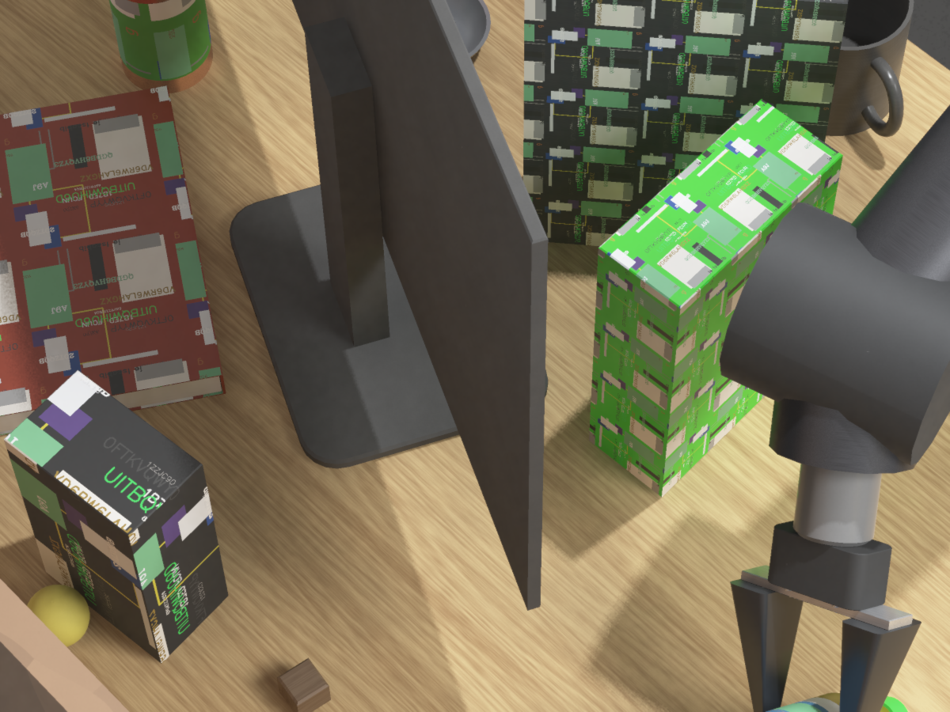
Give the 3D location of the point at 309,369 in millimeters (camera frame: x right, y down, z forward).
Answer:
(-110, 9, 1749)

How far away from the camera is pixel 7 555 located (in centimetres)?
168.8

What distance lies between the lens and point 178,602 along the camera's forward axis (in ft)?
5.29

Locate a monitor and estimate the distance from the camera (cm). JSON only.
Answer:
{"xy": [446, 249], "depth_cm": 144.9}

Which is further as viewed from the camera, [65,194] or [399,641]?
[65,194]

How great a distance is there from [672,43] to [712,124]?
8.4 cm

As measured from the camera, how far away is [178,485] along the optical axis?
4.991 feet

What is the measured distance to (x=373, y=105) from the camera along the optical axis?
5.083 ft

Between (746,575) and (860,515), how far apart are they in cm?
8.9

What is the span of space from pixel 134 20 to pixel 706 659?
1.949 feet

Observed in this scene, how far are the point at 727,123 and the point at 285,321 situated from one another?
0.33m

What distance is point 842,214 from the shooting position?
71.79 inches

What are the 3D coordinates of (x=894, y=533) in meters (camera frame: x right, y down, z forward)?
(0.269, 0.114, 1.689)

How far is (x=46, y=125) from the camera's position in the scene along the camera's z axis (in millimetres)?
1843

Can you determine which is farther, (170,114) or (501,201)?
(170,114)

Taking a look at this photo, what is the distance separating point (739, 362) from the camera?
1452 millimetres

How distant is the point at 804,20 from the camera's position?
5.209 ft

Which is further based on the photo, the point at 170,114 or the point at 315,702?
the point at 170,114
